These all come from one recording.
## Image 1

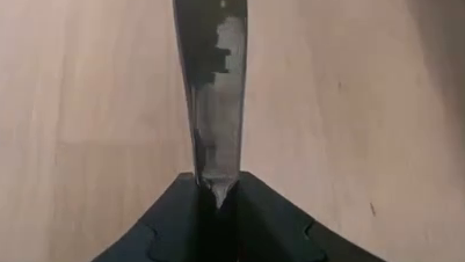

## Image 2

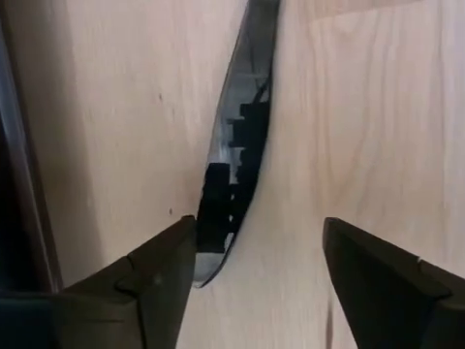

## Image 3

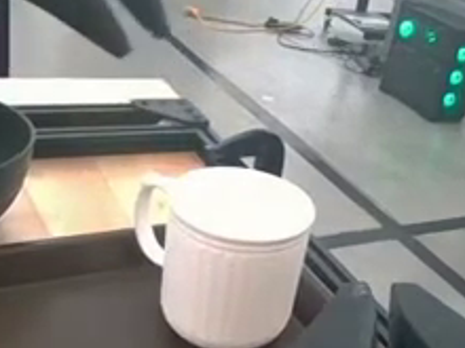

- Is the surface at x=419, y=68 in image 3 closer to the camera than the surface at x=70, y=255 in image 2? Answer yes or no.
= No.
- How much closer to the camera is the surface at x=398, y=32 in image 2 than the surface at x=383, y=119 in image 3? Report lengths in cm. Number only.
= 299.0
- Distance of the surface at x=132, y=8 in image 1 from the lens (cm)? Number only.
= 14.9
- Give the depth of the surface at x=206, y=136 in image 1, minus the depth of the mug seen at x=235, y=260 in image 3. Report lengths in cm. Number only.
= -30.0
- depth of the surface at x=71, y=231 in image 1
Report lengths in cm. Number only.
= 11.4
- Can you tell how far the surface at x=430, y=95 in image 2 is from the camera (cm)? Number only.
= 11.4
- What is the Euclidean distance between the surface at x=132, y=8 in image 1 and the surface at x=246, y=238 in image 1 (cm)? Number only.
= 10.5
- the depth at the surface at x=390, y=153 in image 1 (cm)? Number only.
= 14.5
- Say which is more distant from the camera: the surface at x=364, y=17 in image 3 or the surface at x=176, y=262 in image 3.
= surface at x=364, y=17 in image 3
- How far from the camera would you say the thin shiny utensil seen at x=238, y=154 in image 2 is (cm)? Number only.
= 12.4
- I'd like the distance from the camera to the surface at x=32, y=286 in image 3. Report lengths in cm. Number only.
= 45.6
